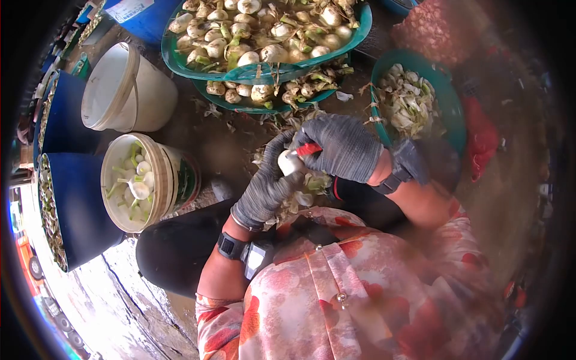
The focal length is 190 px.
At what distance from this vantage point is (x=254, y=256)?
0.841 ft

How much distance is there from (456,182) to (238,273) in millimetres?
467

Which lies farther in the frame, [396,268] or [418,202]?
[418,202]

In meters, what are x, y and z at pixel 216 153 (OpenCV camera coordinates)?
(-0.283, -0.116, 0.669)

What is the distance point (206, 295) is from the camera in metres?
0.249

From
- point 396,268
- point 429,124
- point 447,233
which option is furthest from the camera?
point 429,124

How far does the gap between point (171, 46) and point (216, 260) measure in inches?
19.83

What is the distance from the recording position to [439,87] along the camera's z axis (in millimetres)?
557

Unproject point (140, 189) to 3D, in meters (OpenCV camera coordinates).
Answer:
(-0.408, 0.016, 0.384)

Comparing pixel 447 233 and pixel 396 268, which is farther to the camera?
pixel 447 233

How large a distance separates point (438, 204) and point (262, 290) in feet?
0.956

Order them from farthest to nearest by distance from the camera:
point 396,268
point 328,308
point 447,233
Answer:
point 447,233 → point 396,268 → point 328,308

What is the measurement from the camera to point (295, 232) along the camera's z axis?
1.136ft

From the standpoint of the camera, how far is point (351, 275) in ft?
0.615

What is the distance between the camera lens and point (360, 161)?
8.82 inches

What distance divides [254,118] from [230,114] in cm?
10.1

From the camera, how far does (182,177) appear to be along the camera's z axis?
50.9cm

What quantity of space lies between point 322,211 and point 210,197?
0.491 m

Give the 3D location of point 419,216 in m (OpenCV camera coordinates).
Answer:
(0.219, 0.055, 0.250)

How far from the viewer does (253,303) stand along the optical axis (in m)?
0.199

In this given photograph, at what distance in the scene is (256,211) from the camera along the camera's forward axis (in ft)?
0.845

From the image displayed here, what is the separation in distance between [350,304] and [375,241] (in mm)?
102
